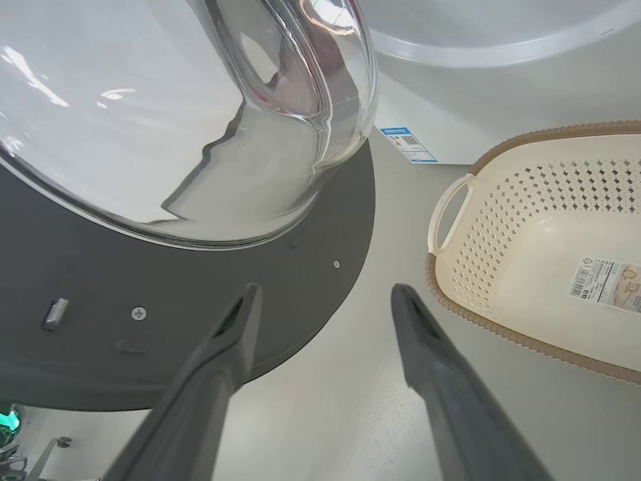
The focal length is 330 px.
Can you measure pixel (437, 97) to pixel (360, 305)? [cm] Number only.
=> 38.9
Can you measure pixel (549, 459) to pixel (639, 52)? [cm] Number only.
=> 40.7
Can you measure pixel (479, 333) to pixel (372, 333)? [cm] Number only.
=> 18.4
